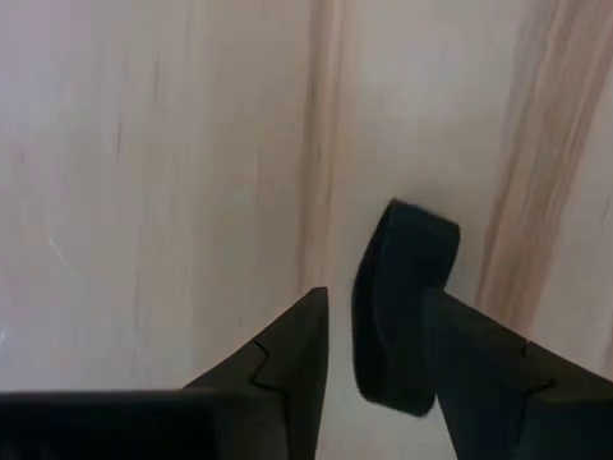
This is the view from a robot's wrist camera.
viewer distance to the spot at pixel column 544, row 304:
12.3 cm.
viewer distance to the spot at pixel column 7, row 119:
12.1 cm.
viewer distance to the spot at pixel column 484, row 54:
10.9 cm.
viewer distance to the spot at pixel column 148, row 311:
13.1 cm.
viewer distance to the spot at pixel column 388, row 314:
11.4 cm.
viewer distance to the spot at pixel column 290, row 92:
11.5 cm.
